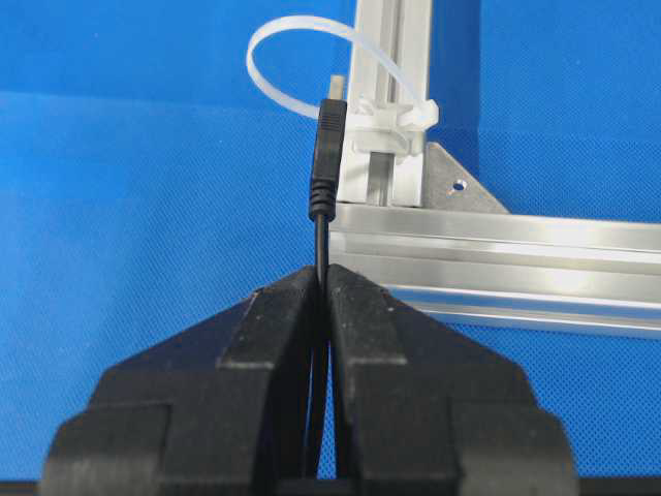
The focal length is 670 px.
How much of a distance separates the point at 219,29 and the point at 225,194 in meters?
0.086

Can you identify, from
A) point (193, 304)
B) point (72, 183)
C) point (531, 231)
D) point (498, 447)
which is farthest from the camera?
point (72, 183)

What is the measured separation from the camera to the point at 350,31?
192 mm

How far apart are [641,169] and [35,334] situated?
0.231 metres

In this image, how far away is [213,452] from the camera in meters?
0.067

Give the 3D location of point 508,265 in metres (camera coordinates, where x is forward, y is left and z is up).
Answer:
(0.215, -0.058, -0.002)

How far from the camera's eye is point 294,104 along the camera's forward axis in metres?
0.223

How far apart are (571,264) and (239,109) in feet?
0.476

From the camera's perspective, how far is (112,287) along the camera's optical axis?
0.799 ft

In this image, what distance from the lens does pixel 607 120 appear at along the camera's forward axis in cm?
26.5

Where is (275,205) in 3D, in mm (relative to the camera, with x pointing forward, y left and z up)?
(256, 19, 20)

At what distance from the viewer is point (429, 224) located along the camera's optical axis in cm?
21.8

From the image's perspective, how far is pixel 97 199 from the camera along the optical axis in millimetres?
261

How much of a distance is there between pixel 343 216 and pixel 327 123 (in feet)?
0.173

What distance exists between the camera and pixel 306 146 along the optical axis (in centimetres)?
26.7

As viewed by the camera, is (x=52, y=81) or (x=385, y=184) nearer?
(x=385, y=184)

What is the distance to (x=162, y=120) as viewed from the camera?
0.907 feet

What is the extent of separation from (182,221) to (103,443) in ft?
0.631

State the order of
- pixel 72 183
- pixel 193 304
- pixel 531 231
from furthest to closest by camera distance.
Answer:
pixel 72 183
pixel 193 304
pixel 531 231

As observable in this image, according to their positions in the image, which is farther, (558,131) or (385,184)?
(558,131)

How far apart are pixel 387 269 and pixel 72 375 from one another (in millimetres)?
114

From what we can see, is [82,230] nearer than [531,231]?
No

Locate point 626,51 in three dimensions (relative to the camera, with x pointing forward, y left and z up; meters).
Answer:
(0.280, -0.125, 0.086)
